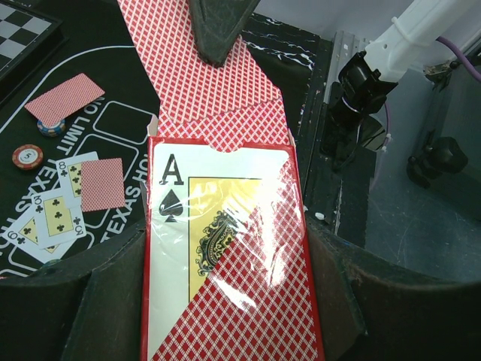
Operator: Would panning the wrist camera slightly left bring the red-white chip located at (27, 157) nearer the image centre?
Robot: Yes
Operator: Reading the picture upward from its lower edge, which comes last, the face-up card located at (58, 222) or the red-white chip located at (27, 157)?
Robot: The red-white chip
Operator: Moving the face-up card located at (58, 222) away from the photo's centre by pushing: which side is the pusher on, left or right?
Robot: Right
